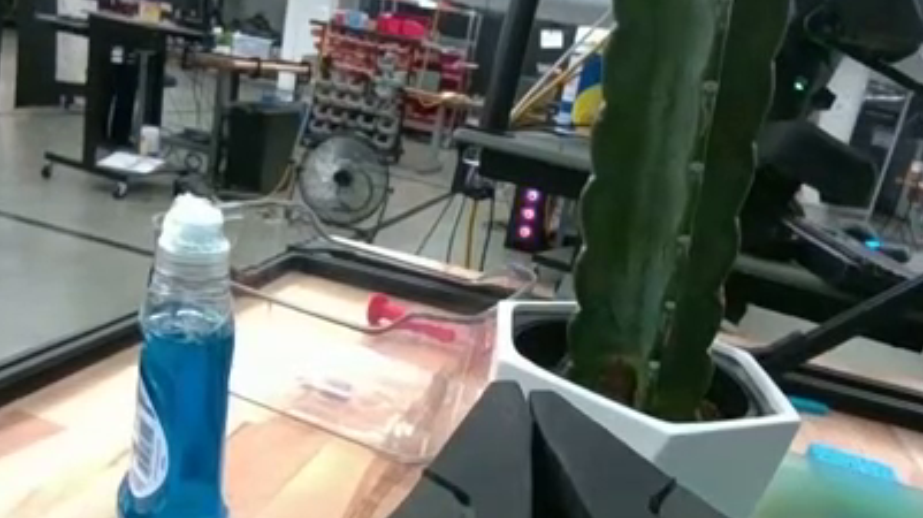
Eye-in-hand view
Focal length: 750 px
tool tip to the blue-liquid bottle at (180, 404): 241 mm
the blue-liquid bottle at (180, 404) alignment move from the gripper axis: left 130 mm, then down 95 mm
